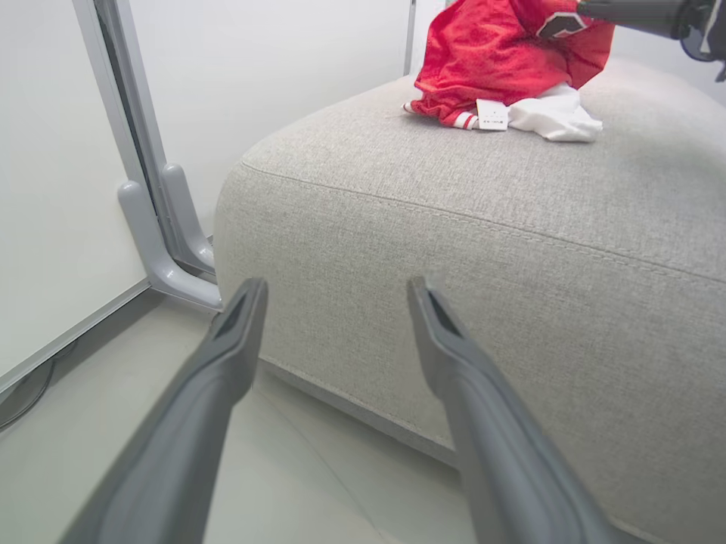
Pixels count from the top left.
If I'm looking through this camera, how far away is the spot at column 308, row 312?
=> The spot at column 308, row 312 sits 34.4 centimetres from the camera.
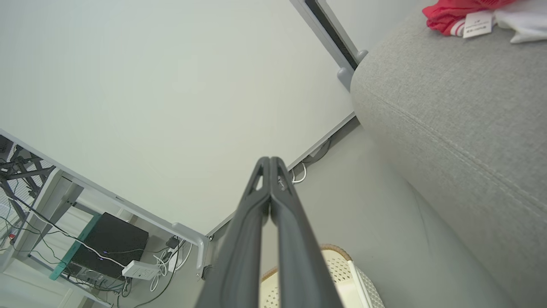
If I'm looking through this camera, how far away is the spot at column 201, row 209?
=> The spot at column 201, row 209 sits 95.9 centimetres from the camera.
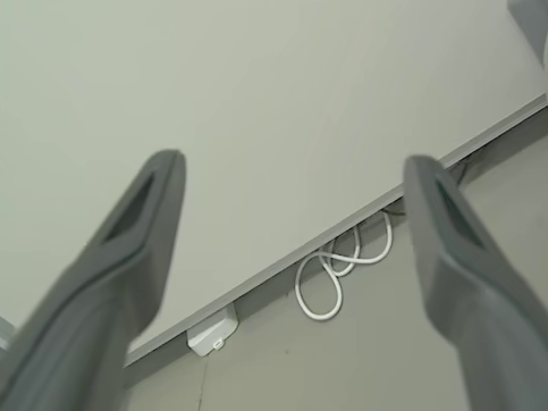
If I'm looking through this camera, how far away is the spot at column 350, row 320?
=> The spot at column 350, row 320 sits 86.0 centimetres from the camera.
